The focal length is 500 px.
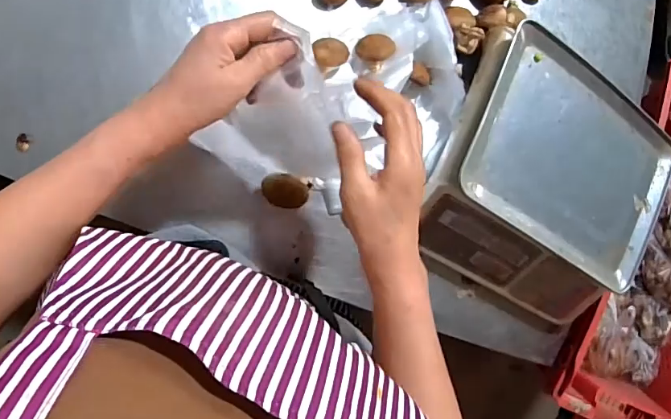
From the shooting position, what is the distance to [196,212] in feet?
1.995

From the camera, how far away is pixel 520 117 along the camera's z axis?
1.841ft

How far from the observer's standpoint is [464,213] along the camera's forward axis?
0.586 meters

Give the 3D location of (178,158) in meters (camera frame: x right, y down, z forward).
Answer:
(-0.194, -0.064, 0.593)

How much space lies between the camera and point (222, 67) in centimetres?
35.0

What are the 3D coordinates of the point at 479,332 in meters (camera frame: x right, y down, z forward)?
(0.222, 0.183, 0.710)

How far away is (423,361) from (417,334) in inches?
0.97

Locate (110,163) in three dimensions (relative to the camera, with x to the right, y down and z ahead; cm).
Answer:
(-16.1, -3.4, 32.8)

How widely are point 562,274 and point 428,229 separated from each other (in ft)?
0.749

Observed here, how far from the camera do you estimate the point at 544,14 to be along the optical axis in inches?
26.41

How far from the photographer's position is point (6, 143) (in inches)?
21.15

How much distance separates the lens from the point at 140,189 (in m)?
0.594

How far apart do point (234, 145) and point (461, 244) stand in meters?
0.311

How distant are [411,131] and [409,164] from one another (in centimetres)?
3.0

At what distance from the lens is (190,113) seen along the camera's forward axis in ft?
1.150

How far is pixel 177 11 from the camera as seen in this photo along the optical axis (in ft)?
1.849
